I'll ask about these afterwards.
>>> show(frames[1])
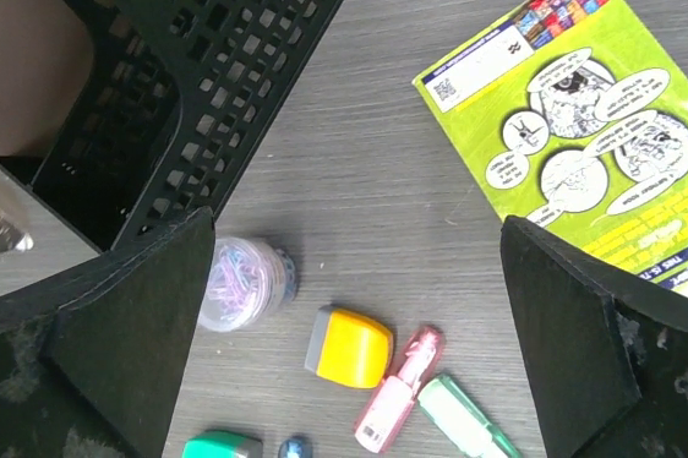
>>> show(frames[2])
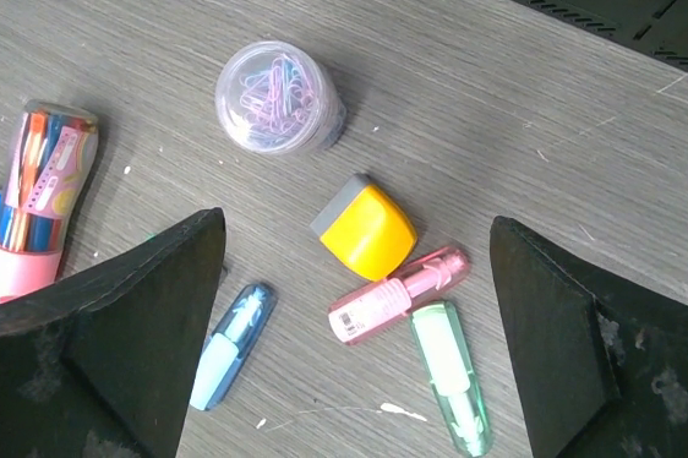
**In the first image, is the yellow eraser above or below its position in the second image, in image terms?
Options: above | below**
below

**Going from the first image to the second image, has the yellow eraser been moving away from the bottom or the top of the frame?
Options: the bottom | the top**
the bottom

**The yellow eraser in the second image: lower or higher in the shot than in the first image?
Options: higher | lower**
higher

